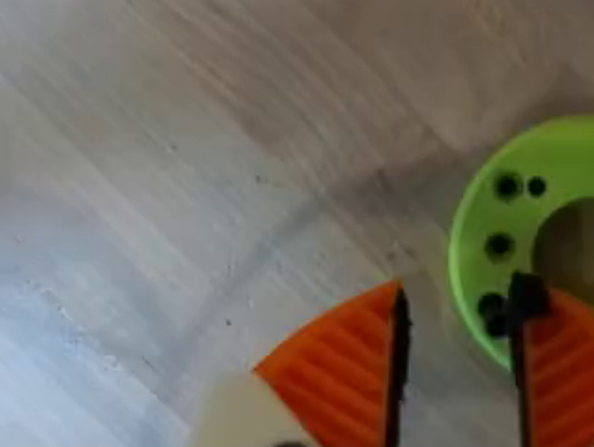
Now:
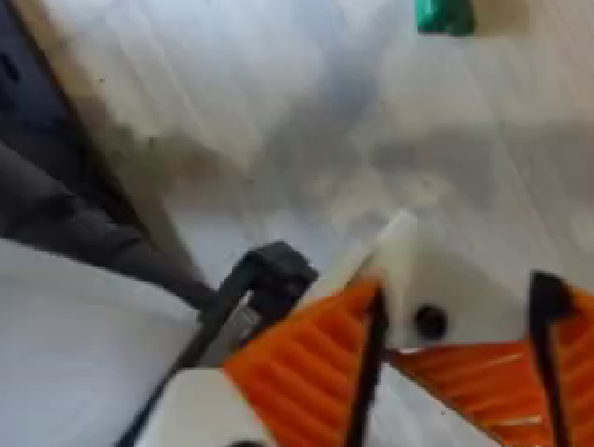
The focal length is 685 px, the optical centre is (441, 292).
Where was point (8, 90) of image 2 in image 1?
out of view
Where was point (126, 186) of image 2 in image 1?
out of view
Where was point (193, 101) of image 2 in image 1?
out of view
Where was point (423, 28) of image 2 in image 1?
out of view
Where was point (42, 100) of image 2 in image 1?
out of view
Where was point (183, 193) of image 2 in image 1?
out of view
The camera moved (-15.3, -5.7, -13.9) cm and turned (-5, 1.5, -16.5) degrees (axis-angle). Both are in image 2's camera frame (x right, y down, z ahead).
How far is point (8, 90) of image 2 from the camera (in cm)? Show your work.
In image 1: out of view, so can't triangulate
Estimated depth ≈ 36.1 cm
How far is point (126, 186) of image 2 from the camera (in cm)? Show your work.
In image 1: out of view, so can't triangulate
Estimated depth ≈ 37.5 cm
